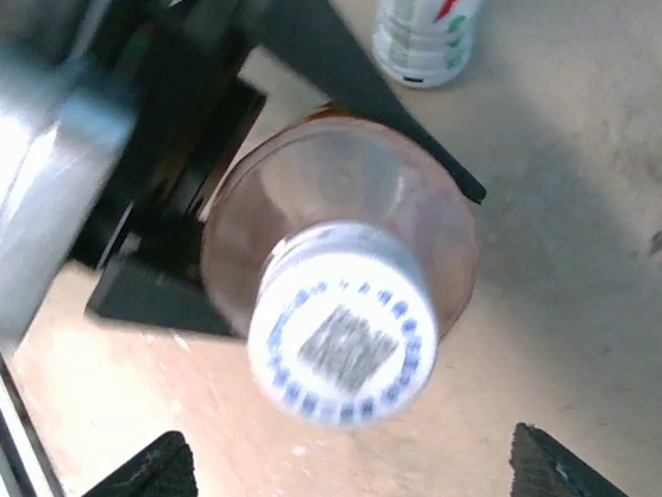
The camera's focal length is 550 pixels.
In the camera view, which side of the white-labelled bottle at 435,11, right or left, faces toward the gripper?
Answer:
left
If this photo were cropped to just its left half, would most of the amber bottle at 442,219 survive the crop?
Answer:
no
